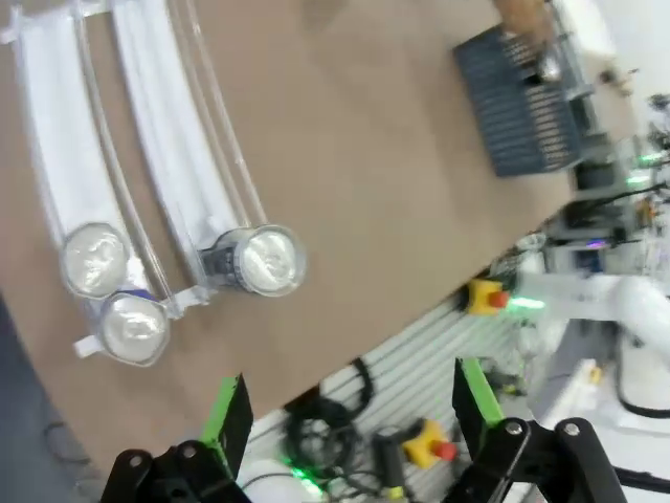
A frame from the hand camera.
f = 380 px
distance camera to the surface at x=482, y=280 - 31.8 inches
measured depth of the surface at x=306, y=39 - 18.0 inches
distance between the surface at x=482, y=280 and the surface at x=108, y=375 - 29.0 inches
